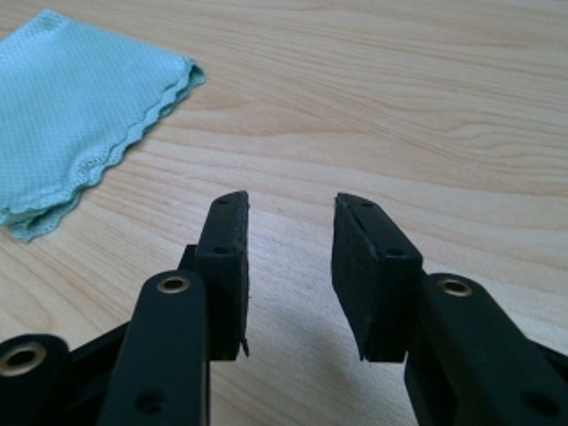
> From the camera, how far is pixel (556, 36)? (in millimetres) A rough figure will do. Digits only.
213
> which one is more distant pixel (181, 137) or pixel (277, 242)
pixel (181, 137)
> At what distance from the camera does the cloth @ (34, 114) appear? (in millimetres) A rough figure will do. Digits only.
191
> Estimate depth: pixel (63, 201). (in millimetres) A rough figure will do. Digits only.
153
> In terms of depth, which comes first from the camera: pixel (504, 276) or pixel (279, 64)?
pixel (504, 276)
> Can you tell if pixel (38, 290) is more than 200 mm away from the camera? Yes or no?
No
